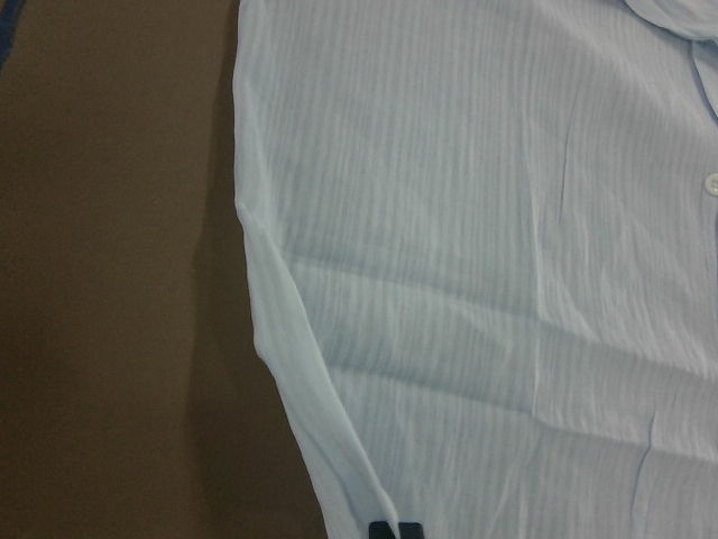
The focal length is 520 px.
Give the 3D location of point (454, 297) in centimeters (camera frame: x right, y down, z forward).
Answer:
(4.2, 1.1, 23.1)

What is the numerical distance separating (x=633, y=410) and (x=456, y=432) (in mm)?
90

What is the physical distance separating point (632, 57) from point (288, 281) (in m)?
0.24

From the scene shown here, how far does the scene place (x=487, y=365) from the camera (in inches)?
8.89

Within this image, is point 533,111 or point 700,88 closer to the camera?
point 533,111

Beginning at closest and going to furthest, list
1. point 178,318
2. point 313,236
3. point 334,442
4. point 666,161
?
point 334,442
point 178,318
point 313,236
point 666,161

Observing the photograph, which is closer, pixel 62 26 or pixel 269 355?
pixel 269 355

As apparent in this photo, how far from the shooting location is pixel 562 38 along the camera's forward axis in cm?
29.0

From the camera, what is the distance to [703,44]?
0.32 meters

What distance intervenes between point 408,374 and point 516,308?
0.201 feet

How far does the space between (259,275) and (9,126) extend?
0.368 ft

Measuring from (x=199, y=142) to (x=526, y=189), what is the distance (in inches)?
6.11

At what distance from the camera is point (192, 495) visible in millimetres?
184

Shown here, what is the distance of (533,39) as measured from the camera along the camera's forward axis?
0.28 meters

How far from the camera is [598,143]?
0.28 m

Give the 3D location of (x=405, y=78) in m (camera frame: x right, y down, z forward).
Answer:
(0.023, -0.095, 0.256)

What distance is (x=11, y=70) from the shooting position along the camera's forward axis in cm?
20.7

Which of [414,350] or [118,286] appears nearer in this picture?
[118,286]

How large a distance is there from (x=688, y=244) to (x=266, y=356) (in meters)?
0.23

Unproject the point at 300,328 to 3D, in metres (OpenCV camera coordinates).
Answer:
(-0.023, 0.021, 0.198)

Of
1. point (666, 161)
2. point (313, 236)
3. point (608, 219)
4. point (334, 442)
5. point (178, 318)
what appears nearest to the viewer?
point (334, 442)

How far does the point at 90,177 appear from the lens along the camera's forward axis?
0.20 meters

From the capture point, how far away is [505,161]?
0.26 meters
